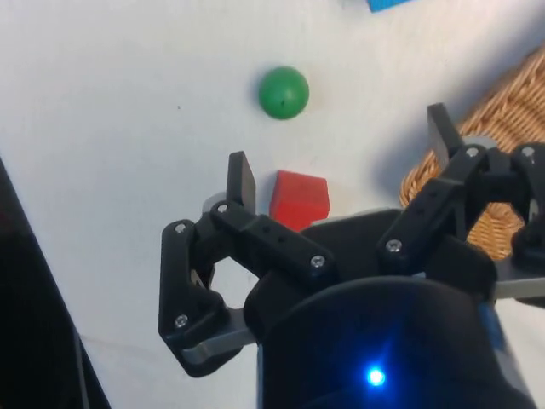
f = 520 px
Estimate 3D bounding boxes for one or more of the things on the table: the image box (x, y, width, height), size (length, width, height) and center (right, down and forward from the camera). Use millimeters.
green ball: [259, 66, 50, 53]; [39, 36, 42]; [10, -99, 442] mm

